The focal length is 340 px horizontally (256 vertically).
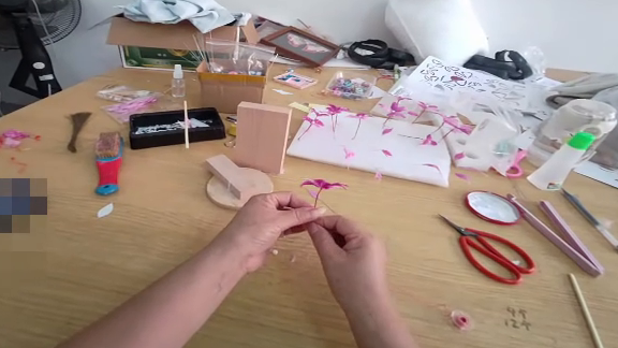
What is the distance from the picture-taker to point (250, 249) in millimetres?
340

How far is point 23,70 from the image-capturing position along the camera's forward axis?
1288 mm

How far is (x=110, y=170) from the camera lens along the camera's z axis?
515 mm

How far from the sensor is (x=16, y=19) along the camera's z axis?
848 millimetres

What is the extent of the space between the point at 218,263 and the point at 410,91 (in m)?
0.71

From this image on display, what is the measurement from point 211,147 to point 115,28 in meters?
0.50

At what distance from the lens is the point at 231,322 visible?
1.273ft

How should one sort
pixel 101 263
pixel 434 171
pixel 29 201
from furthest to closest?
pixel 434 171, pixel 29 201, pixel 101 263

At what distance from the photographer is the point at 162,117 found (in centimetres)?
63.3

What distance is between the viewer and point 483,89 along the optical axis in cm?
91.9

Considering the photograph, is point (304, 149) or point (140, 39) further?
point (140, 39)

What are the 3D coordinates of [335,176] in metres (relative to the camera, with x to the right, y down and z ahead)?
(0.041, 0.001, 0.569)

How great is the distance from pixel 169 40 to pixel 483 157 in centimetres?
72.5

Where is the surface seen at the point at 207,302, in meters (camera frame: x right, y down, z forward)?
(-0.085, 0.133, 0.325)

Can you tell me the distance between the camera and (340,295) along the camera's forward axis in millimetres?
346

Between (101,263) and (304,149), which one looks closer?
(101,263)

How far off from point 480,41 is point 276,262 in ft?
3.65

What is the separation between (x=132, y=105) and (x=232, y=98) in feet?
0.73

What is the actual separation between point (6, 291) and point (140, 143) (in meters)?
0.29

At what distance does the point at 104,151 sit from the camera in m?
0.51

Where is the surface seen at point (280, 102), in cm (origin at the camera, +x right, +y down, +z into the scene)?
(-6.8, -22.4, 77.8)

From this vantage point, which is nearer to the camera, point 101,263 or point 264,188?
point 101,263

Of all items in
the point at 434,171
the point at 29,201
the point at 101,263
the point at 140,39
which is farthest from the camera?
the point at 140,39
